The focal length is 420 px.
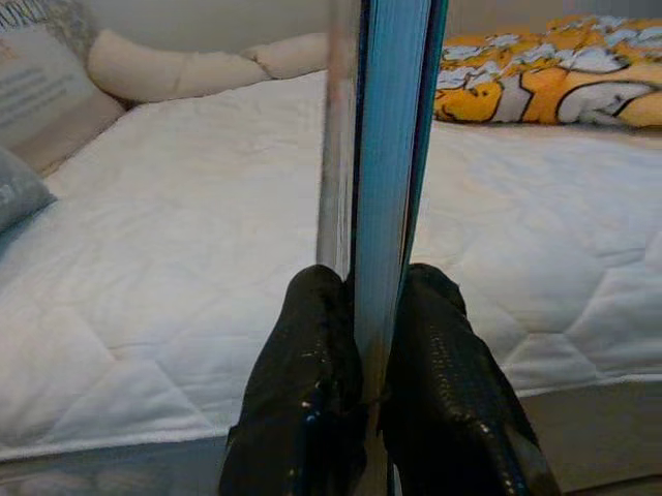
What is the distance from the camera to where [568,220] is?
45.5cm

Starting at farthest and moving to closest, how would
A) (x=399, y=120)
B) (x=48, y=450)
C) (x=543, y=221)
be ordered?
1. (x=543, y=221)
2. (x=48, y=450)
3. (x=399, y=120)

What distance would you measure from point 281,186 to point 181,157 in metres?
0.295

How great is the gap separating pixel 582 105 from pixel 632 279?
0.317m

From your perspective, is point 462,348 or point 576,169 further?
point 576,169

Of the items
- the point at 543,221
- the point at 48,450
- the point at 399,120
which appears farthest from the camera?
the point at 543,221

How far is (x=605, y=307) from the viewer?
398mm

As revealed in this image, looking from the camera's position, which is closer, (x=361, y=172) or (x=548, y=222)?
(x=361, y=172)

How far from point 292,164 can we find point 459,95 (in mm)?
311

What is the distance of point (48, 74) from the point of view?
0.982 m

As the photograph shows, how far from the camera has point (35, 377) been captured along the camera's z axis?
388 mm

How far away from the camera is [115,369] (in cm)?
38.5

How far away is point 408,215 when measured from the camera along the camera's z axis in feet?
0.216

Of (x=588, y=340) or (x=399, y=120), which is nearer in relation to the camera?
(x=399, y=120)

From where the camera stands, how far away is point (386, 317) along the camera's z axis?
0.071 meters

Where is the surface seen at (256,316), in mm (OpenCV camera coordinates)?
(-71, 70, 404)

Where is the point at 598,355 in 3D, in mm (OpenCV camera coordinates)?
(256, 107, 399)

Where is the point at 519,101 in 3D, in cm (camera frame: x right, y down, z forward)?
(30.0, -22.3, 66.2)

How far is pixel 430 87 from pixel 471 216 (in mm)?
448

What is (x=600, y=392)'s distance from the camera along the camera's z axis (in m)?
0.421

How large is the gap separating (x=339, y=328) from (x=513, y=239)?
42.2 centimetres

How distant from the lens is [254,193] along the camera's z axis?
62.3 centimetres

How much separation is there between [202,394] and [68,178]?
64.8 centimetres
